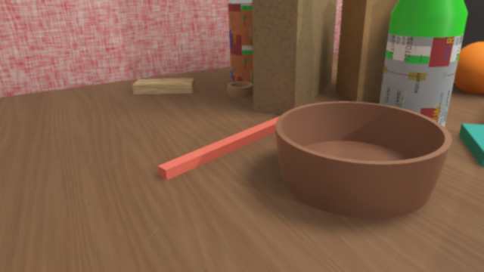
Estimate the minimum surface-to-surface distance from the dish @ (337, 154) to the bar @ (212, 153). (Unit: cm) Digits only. 5
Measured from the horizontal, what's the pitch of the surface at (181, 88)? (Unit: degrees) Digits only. 89
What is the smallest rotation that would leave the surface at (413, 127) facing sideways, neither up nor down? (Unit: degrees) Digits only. 6
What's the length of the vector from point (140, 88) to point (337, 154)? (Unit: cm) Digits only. 32
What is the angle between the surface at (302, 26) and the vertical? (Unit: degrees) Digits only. 0
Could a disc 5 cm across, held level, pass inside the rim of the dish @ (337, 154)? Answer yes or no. Yes
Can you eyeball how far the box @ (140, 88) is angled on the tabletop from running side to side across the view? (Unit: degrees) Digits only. 1
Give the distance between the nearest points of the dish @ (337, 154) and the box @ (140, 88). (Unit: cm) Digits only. 23
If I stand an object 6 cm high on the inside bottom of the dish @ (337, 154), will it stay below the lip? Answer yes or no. No
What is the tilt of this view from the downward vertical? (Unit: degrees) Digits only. 67
